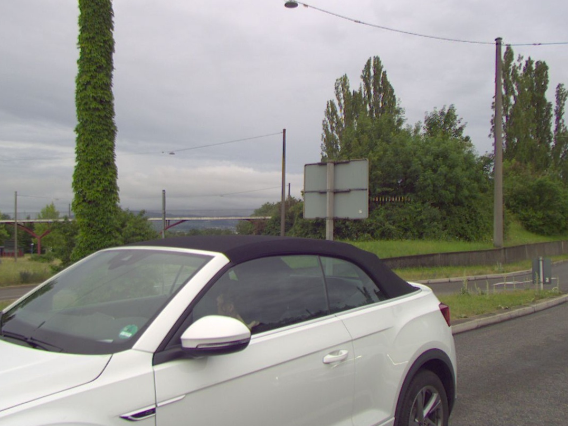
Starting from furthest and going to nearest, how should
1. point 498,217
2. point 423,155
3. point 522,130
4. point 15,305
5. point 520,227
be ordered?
1. point 522,130
2. point 520,227
3. point 423,155
4. point 498,217
5. point 15,305

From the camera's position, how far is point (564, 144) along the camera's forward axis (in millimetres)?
69576

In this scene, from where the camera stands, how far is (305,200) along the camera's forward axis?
15.1 m

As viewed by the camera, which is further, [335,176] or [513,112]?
[513,112]

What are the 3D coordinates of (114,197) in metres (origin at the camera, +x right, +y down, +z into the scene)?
(-4.71, -0.43, 14.22)

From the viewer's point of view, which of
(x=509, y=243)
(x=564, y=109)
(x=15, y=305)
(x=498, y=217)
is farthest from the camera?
(x=564, y=109)

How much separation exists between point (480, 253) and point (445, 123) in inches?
563

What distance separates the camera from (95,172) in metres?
13.8

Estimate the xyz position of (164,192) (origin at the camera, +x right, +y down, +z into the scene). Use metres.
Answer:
(-3.79, -0.60, 16.26)

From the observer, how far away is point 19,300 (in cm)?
304

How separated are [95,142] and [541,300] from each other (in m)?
11.9

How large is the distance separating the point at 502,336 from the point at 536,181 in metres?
43.7

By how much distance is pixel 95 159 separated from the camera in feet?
45.4

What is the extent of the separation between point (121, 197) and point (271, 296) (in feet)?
36.6

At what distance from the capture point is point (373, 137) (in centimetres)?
3958

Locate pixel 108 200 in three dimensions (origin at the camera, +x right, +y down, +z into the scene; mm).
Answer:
(-4823, -340, 14024)

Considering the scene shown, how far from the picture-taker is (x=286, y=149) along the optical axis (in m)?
43.3

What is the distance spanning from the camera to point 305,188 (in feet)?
49.5

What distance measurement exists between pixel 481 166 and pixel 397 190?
563 centimetres

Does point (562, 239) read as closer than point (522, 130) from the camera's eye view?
Yes

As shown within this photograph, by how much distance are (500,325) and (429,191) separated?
24421 millimetres

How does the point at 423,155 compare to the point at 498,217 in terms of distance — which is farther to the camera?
the point at 423,155

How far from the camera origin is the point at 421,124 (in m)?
43.7
